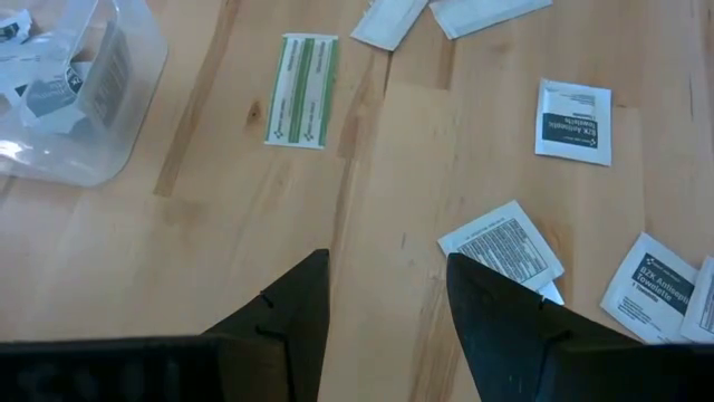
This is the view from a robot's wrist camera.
Question: I'm wondering whether the greenish strip is less wide than 2.4 in.
A: No
B: Yes
Answer: B

Question: Find which of the greenish strip and the printed square packet lies farther from the camera.
A: the greenish strip
B: the printed square packet
Answer: A

